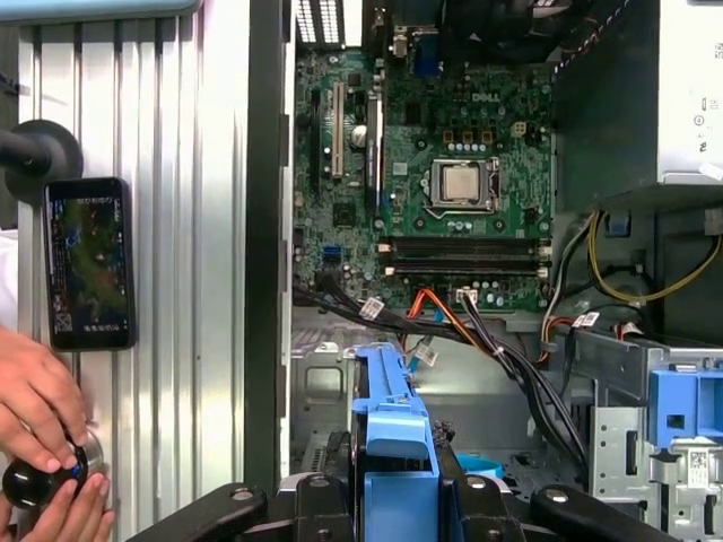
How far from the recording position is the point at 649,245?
43.4 centimetres

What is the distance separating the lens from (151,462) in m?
0.442

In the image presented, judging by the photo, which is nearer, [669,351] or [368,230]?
[669,351]

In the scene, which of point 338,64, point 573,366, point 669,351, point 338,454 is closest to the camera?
point 338,454

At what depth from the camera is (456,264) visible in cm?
41.5

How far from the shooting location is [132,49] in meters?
0.437

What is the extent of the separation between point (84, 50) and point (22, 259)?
21.6 cm

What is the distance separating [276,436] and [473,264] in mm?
240

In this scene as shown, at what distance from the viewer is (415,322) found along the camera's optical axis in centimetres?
36.6

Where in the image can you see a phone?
(89,261)

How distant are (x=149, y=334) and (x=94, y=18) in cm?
30.6

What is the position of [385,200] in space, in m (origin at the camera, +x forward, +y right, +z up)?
(0.421, 0.023, 0.071)

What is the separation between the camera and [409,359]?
1.260ft

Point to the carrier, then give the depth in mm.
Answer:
(390, 419), 129 mm

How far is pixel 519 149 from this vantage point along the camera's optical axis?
0.424 metres

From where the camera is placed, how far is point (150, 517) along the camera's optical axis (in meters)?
0.443

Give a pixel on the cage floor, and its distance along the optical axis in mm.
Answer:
(476,390), 442 mm

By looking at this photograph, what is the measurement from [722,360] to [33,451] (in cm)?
53.0

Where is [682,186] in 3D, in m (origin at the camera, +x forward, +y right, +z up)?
(0.289, 0.210, 0.058)

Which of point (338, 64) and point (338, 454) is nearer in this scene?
point (338, 454)
